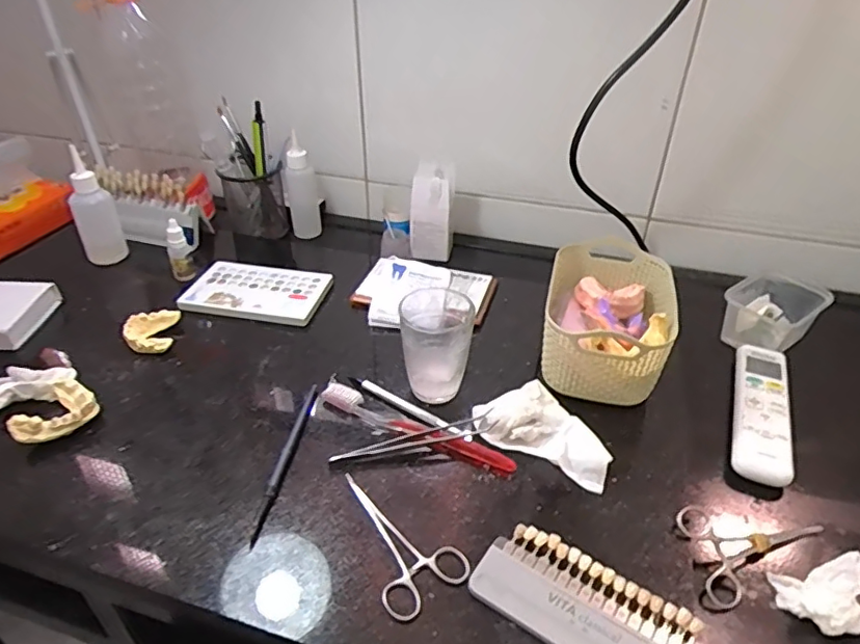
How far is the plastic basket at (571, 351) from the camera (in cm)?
58.6
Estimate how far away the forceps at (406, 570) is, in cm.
43.7
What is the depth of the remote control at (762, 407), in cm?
56.0
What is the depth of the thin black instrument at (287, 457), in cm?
49.3
